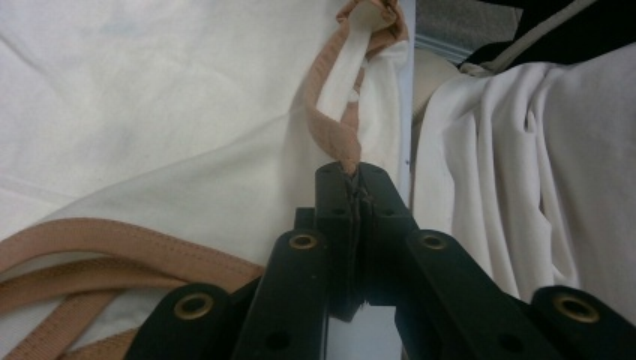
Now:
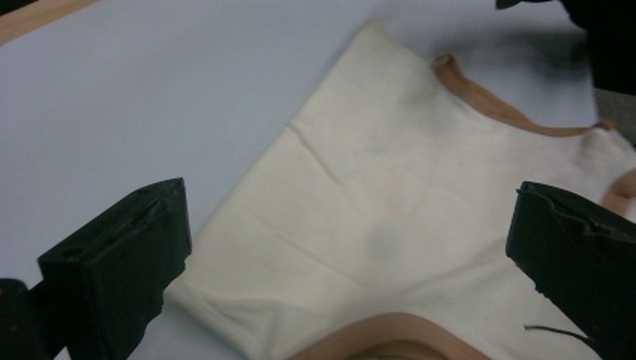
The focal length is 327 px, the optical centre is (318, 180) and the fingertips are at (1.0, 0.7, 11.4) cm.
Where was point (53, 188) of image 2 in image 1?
out of view
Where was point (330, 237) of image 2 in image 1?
[22, 147]
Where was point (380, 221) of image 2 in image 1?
[107, 115]
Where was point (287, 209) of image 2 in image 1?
out of view
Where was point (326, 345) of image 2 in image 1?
out of view
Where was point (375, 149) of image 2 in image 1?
[118, 28]
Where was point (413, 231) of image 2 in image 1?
[154, 123]
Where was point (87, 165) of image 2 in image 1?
out of view
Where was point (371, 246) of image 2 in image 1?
[86, 149]
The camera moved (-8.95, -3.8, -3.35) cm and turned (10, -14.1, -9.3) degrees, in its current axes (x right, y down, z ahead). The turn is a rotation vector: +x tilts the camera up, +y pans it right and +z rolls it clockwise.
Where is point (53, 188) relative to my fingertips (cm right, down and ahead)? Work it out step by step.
Same point in image 1: out of view, so can't triangulate
Estimated depth ≈ 20.1 cm
Right of the camera ≈ -16.5 cm
Down from the camera ≈ 0.5 cm
From the fingertips = (right, down, depth) - fingertips = (-16.5, 0.5, 20.1) - (1.0, 0.7, 11.4) = (-17.5, -0.2, 8.7) cm
Would the fingertips close on that exact spot? no
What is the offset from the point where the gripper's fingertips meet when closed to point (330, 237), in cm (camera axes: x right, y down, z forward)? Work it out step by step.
Same point in image 1: (22, 147)
Lens distortion: small
Corrected for the turn = (22, 147) rotated by (-10, 14.1, 9.3) degrees = (149, 171)
Shift in x = 149 - 330 = -181 px
Pixels from centre = 149 - 318 = -169 px
Depth = (focal length × move right - pixels from centre × move ahead) / shift = (327 × (-8.95) - (-169) × (-3.35)) / (-181) = (-2926.65 - 566.15) / (-181) = -3492.8 / (-181) = 19.3 cm
Right of the camera = (x - centre x) × depth / focal length = (330 - 318) × 19.3 / 327 = 0.7 cm
Down from the camera = (y - centre y) × depth / focal length = (237 - 180) × 19.3 / 327 = 3.4 cm
From the fingertips = (right, down, depth) - fingertips = (0.7, 3.4, 19.3) - (1.0, 0.7, 11.4) = (-0.3, 2.7, 7.9) cm
Would the fingertips close on that exact spot? no
